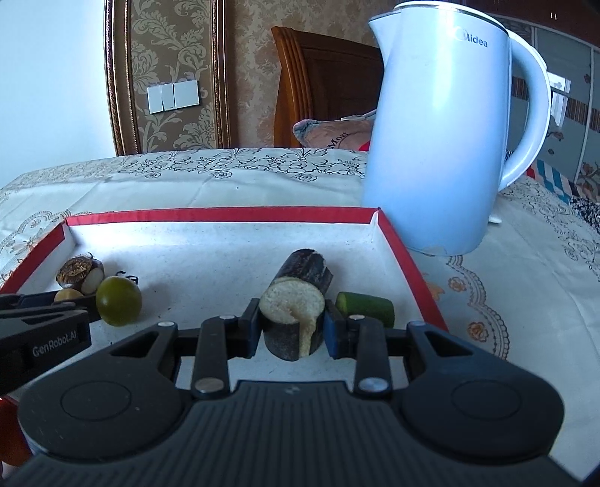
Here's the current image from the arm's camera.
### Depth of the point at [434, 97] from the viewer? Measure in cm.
19.0 cm

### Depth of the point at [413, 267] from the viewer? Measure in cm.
17.3 cm

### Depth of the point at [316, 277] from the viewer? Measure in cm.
15.0 cm

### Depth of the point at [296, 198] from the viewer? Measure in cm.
32.9 cm

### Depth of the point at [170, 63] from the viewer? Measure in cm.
71.1 cm

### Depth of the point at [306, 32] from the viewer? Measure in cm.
96.8 cm

